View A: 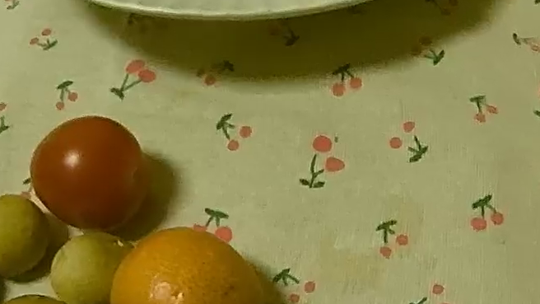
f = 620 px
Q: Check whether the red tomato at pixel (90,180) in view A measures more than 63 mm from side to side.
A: No
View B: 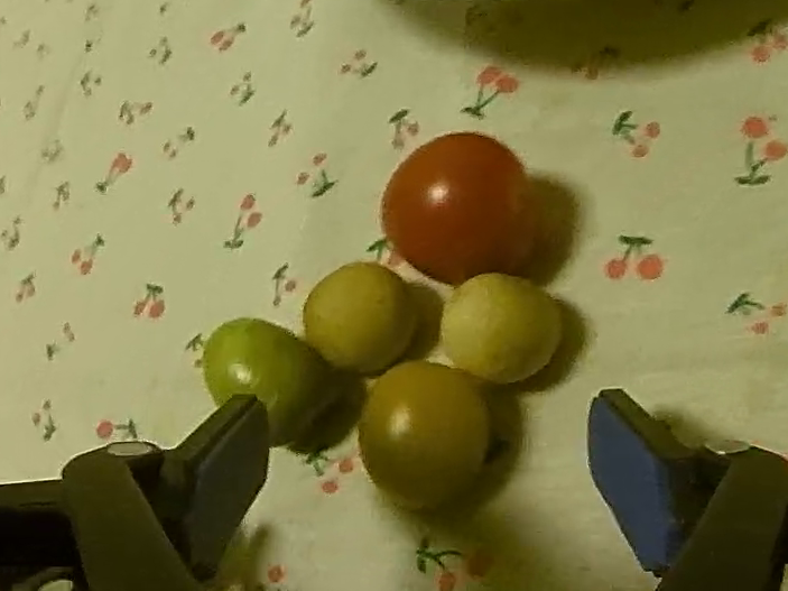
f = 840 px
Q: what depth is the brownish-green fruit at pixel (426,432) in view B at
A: Looking through the camera, the brownish-green fruit at pixel (426,432) in view B is about 162 mm away.
